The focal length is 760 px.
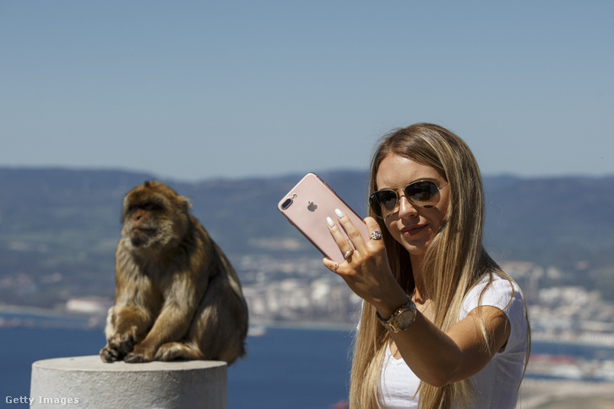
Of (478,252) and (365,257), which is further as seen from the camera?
(478,252)

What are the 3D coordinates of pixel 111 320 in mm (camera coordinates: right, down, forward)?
(-1148, 681, 4465)

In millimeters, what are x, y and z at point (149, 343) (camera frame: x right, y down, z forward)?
(-883, 783, 4266)

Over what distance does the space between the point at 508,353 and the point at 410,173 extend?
1.52ft

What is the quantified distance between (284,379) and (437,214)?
185 feet

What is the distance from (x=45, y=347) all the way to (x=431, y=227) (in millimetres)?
64879

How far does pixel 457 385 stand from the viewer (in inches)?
66.3

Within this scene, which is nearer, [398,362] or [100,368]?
[398,362]

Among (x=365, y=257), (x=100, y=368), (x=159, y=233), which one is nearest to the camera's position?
(x=365, y=257)

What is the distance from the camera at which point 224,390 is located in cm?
396

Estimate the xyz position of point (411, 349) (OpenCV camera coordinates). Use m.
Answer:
(0.20, 0.27, 1.43)

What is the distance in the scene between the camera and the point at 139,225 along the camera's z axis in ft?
14.7

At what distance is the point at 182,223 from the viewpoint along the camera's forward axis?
15.1 feet

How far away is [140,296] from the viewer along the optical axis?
14.8ft

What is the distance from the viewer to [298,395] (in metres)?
50.2

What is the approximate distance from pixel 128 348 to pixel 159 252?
0.63 meters

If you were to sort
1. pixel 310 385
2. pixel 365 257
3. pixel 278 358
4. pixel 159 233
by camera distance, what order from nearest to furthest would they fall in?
pixel 365 257 < pixel 159 233 < pixel 310 385 < pixel 278 358

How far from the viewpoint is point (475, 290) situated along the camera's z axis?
1681 millimetres

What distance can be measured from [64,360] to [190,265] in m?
0.94

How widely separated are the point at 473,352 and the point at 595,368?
227ft

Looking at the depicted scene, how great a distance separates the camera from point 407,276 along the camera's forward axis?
2100 millimetres

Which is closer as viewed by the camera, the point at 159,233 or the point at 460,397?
the point at 460,397

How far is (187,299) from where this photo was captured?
4414 mm
